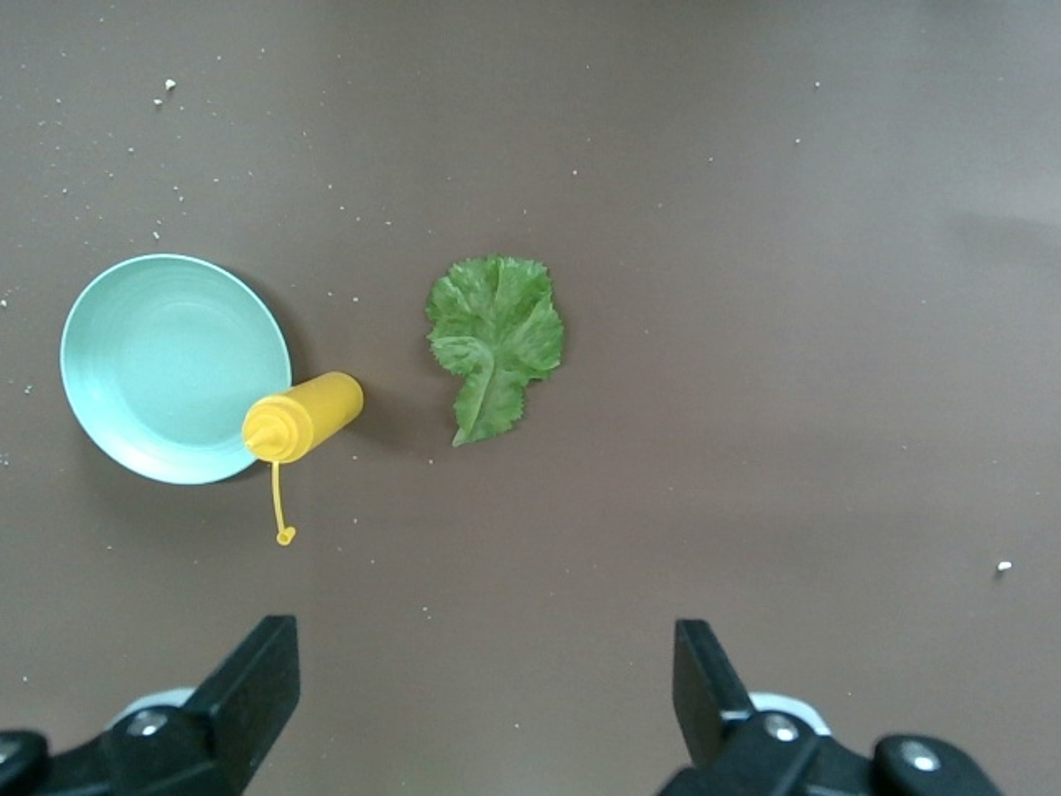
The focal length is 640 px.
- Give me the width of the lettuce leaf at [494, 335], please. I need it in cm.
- 11.0 cm
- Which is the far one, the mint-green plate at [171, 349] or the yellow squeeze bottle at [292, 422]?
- Probably the mint-green plate.
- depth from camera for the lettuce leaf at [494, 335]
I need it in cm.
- Looks like 54.9 cm.
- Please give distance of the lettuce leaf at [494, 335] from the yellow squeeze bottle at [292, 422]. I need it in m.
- I get 0.192 m.
